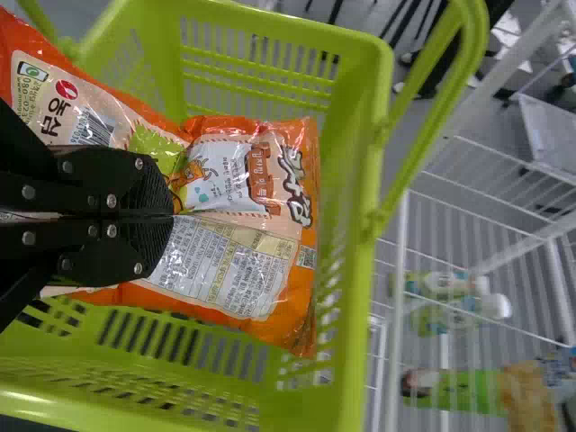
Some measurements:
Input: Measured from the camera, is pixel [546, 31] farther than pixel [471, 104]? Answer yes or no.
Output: no
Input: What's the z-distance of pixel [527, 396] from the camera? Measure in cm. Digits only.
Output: 37.0
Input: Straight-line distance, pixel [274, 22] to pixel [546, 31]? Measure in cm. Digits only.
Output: 25.9
